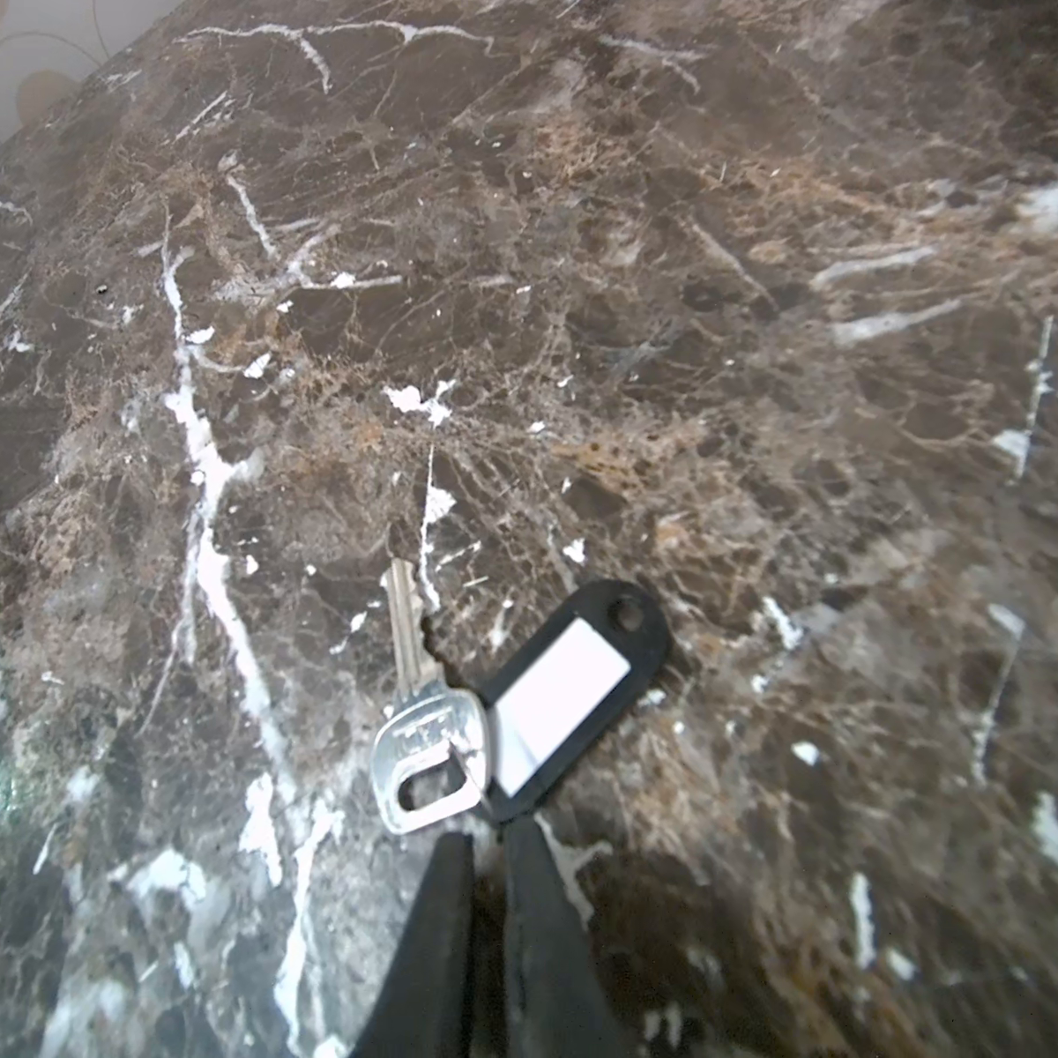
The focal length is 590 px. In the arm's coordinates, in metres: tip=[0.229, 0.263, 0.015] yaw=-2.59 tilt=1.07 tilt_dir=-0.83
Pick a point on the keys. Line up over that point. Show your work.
Keys: pixel (438, 725)
Spot straight below the gripper: (500, 866)
Error right in the picture ≈ -0.011 m
Error up in the picture ≈ 0.022 m
Picture right, in the arm's axes = (cos(yaw), sin(yaw)) = (cos(-2.59), sin(-2.59)) = (-0.852, -0.524)
Picture up, in the arm's axes = (-sin(yaw), cos(yaw)) = (0.524, -0.852)
Move = error right * picture right + error up * picture up = -0.011 * (-0.852, -0.524) + 0.022 * (0.524, -0.852) = (0.021, -0.013) m
New position = tip + move = (0.229, 0.263) + (0.021, -0.013) = (0.250, 0.250) m
Distance to move = sqrt(0.021^2 + (-0.013)^2) = 0.025 m
Lined up before moving (within 0.02 m)? 0.025 >= 0.02, so no
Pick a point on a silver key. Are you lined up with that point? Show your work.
Silver key: pixel (403, 614)
Spot straight below the gripper: (500, 866)
Error right in the picture ≈ -0.021 m
Error up in the picture ≈ 0.046 m
Picture right, in the arm's axes = (cos(yaw), sin(yaw)) = (cos(-2.59), sin(-2.59)) = (-0.852, -0.524)
Picture up, in the arm's axes = (-sin(yaw), cos(yaw)) = (0.524, -0.852)
Move = error right * picture right + error up * picture up = -0.021 * (-0.852, -0.524) + 0.046 * (0.524, -0.852) = (0.042, -0.028) m
New position = tip + move = (0.229, 0.263) + (0.042, -0.028) = (0.271, 0.235) m
Distance to move = sqrt(0.042^2 + (-0.028)^2) = 0.050 m
Lined up (within 0.02 m)? 0.050 >= 0.02, so no
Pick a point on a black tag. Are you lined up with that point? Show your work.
Black tag: pixel (637, 610)
Spot straight below the gripper: (500, 866)
Error right in the picture ≈ 0.029 m
Error up in the picture ≈ 0.039 m
Picture right, in the arm's axes = (cos(yaw), sin(yaw)) = (cos(-2.59), sin(-2.59)) = (-0.852, -0.524)
Picture up, in the arm's axes = (-sin(yaw), cos(yaw)) = (0.524, -0.852)
Move = error right * picture right + error up * picture up = 0.029 * (-0.852, -0.524) + 0.039 * (0.524, -0.852) = (-0.004, -0.048) m
New position = tip + move = (0.229, 0.263) + (-0.004, -0.048) = (0.225, 0.215) m
Distance to move = sqrt((-0.004)^2 + (-0.048)^2) = 0.048 m
Lined up (within 0.02 m)? 0.048 >= 0.02, so no
